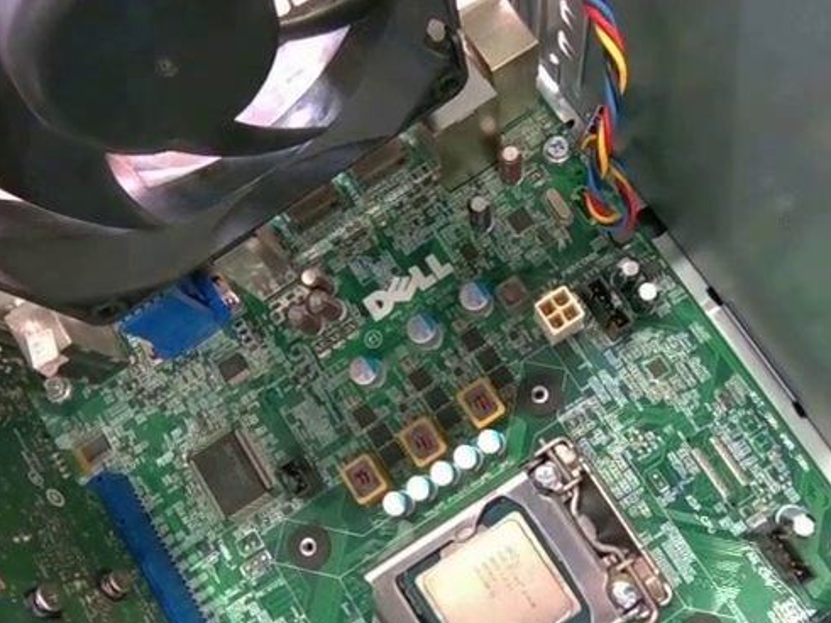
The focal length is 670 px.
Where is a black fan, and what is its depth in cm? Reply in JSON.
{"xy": [56, 85], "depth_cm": 8.8}
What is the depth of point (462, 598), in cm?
17.2
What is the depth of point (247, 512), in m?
0.185
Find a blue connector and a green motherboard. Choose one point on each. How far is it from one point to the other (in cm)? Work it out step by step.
Blue connector: pixel (187, 314), depth ≈ 17.9 cm
Green motherboard: pixel (263, 449), depth ≈ 18.8 cm
Offset across the image ≈ 4.1 cm
Depth offset = 18.8 - 17.9 = 0.9 cm
Distance = sqrt(offset across the image^2 + depth offset^2) = sqrt(4.1^2 + 0.9^2) = 4.2 cm
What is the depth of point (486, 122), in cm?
17.5
